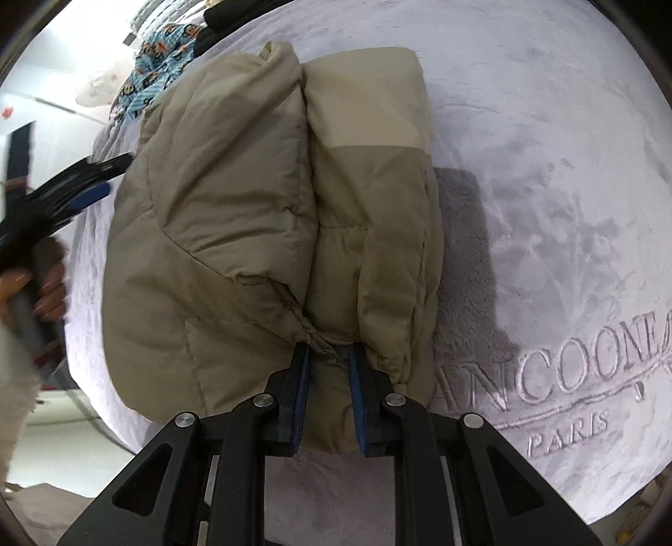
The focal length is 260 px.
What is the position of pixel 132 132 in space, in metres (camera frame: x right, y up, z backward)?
(-0.576, 0.451, -0.494)

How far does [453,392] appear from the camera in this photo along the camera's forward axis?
0.13m

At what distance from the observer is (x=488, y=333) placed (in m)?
0.12

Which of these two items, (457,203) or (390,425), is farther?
(457,203)

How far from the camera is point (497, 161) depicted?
0.13 metres

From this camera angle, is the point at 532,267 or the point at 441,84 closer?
the point at 532,267

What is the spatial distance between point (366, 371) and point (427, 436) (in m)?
0.04

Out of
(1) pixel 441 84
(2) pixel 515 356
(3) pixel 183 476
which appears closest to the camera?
(3) pixel 183 476

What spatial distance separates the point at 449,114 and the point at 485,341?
15.5 centimetres

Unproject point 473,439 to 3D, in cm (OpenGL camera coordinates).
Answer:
(4.3, -4.6, -5.9)

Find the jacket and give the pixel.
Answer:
[235,227]

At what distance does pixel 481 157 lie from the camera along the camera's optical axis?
132 millimetres

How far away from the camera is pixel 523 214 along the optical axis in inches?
4.72

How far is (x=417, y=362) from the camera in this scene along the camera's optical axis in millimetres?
116

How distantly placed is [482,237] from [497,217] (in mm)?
17

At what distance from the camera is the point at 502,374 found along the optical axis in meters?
0.12

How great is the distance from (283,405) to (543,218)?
6.68 inches

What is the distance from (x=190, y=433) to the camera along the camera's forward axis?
0.06 meters
